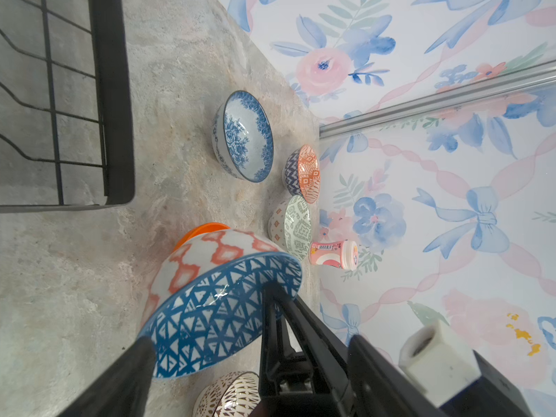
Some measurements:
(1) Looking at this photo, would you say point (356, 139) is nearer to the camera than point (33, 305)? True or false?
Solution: False.
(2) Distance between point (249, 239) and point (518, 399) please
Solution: 15.0 centimeters.
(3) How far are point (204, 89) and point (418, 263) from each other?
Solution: 63.7 centimeters.
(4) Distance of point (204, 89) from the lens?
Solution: 33.3 centimeters.
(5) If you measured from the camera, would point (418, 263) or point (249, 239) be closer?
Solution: Point (249, 239).
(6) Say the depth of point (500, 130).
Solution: 61.5 centimeters.
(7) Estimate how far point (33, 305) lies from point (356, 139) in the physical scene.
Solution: 79.8 centimeters.
